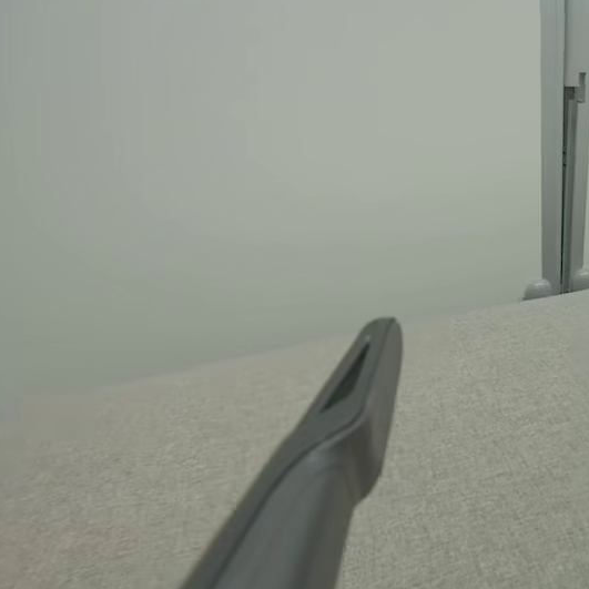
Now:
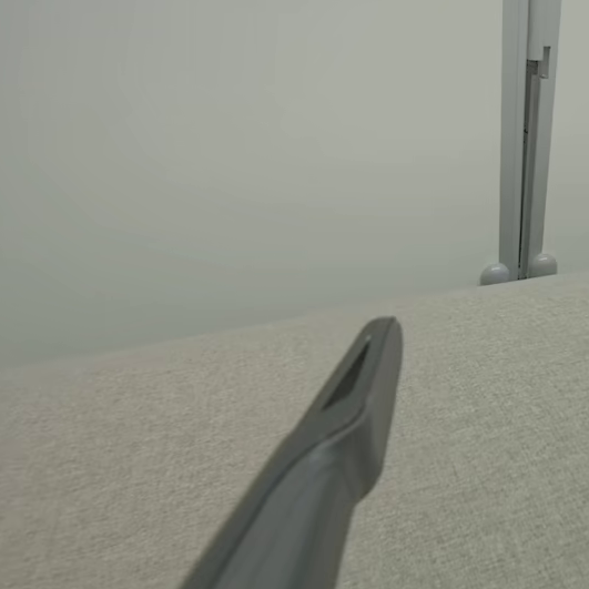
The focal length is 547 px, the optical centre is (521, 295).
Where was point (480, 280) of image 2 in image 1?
[524, 295]
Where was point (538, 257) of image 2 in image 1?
[579, 272]
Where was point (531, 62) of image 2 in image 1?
[568, 88]
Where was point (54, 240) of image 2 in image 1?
[139, 269]
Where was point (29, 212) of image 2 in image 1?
[117, 245]
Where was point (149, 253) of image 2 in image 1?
[221, 279]
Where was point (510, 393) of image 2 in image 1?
[566, 394]
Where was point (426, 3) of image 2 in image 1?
[469, 39]
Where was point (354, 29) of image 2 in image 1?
[403, 67]
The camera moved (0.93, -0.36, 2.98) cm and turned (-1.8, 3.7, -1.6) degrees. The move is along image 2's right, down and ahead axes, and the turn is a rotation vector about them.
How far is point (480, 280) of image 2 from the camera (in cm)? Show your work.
Match in image 1: (524, 295)
Lens distortion: small
Corrected for the turn = (524, 295) rotated by (1.8, -3.7, 1.6) degrees = (489, 277)
Parallax in x = 489 − 480 = 9 px, too small to triangulate
Estimated depth ≈ 72.1 cm
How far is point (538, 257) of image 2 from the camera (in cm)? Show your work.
Match in image 1: (579, 272)
Lens distortion: small
Corrected for the turn = (579, 272) rotated by (1.8, -3.7, 1.6) degrees = (544, 256)
Parallax in x = 544 − 538 = 6 px, too small to triangulate
Estimated depth ≈ 75.2 cm
